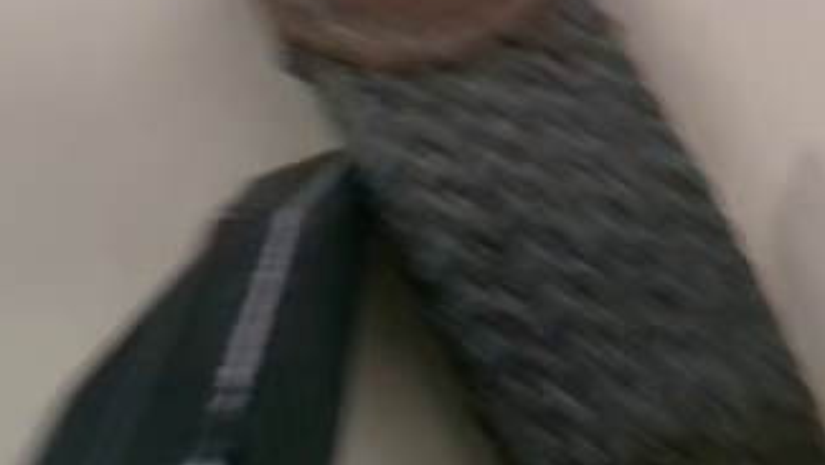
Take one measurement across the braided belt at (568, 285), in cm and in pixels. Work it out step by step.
True size ≈ 2.8 cm
Opposite edges: (448, 345), (719, 211)
Size in pixels = √((719 − 448)² + (345 − 211)²) = 302 px
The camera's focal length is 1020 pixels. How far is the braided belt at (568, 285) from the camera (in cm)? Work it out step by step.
Depth = focal length × true size / size in pixels = 1020 × 2.8 / 302 = 9.5 cm
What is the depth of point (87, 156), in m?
0.095
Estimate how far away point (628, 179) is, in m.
0.095
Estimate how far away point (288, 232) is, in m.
0.074
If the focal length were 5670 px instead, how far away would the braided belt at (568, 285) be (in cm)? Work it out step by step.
Depth = focal length × true size / size in pixels = 5670 × 2.8 / 302 = 52.6 cm
